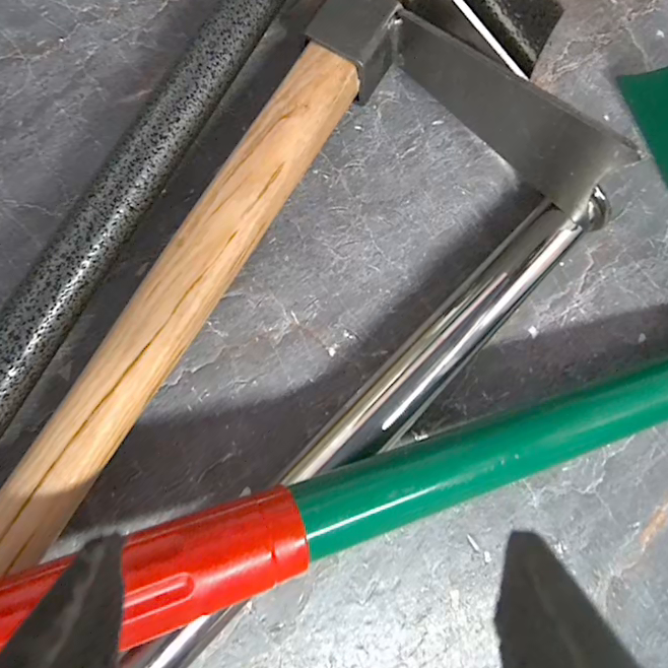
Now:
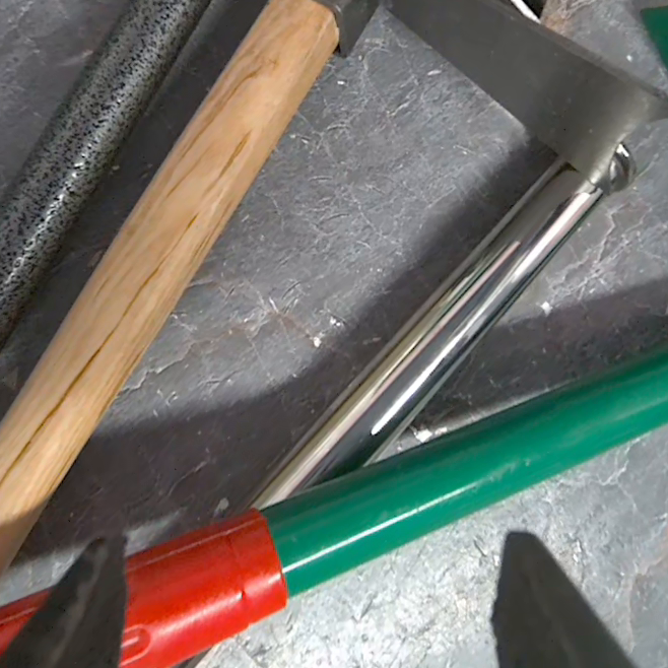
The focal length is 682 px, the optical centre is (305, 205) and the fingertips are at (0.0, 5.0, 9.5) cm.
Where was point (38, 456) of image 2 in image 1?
[93, 433]
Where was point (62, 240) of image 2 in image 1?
[119, 249]
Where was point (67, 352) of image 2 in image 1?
[121, 345]
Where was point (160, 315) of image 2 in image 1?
[201, 318]
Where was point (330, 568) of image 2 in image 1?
[347, 538]
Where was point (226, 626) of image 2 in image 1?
[259, 583]
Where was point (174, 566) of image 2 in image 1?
[214, 527]
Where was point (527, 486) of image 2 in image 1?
[516, 479]
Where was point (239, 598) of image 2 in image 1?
[270, 557]
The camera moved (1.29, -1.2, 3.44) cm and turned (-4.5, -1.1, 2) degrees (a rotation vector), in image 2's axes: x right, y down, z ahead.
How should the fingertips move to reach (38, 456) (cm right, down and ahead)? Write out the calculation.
Same point in image 1: (93, 433)
Lens distortion: small
Corrected for the turn = (93, 433) rotated by (4.5, 1.1, -2) degrees = (119, 381)
Disparity in x = 119 − 38 = 81 px
Pixels from centre = 119 − 305 = -186 px
Depth = (focal length × move right − pixels from centre × move ahead) ÷ disparity = (682 × 1.29 − (-186) × 3.44) ÷ 81 = (879.78 − (-639.84)) ÷ 81 = 1519.62 ÷ 81 = 18.8 cm
Right of the camera ≈ -7.4 cm
Down from the camera ≈ 6.5 cm
Offset = (right, down, depth) − fingertips = (-7.4, 6.5, 18.8) − (0.0, 5.0, 9.5) = (-7.4, 1.5, 9.3) cm
If I closed now, would that point be between the fingertips? no
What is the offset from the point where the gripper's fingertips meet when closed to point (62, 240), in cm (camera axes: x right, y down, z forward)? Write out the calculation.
Same point in image 1: (119, 249)
Lens distortion: small
Corrected for the turn = (119, 249) rotated by (4.5, 1.1, -2) degrees = (134, 201)
Disparity in x = 134 − 62 = 72 px
Pixels from centre = 134 − 305 = -171 px
Depth = (focal length × move right − pixels from centre × move ahead) ÷ disparity = (682 × 1.29 − (-171) × 3.44) ÷ 72 = (879.78 − (-588.24)) ÷ 72 = 1468.02 ÷ 72 = 20.4 cm
Right of the camera = (x − centre x) × depth ÷ focal length = (62 − 305) × 20.4 ÷ 682 = -7.3 cm
Down from the camera = (y − centre y) × depth ÷ focal length = (240 − 205) × 20.4 ÷ 682 = 1.0 cm
Offset = (right, down, depth) − fingertips = (-7.3, 1.0, 20.4) − (0.0, 5.0, 9.5) = (-7.3, -4.0, 10.9) cm
If I closed now, would that point be between the fingertips? no
